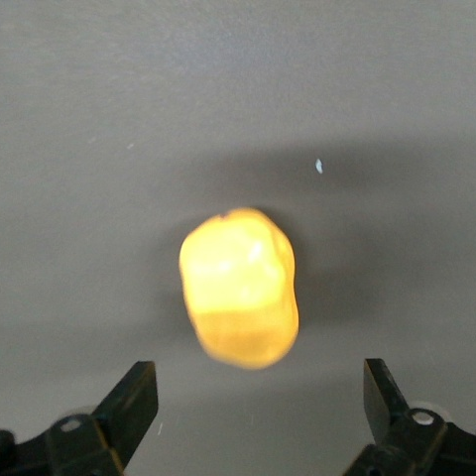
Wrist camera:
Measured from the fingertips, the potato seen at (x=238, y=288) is 0.05 m away.
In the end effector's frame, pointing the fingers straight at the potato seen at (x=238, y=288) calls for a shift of 0.01 m to the left and 0.04 m up.
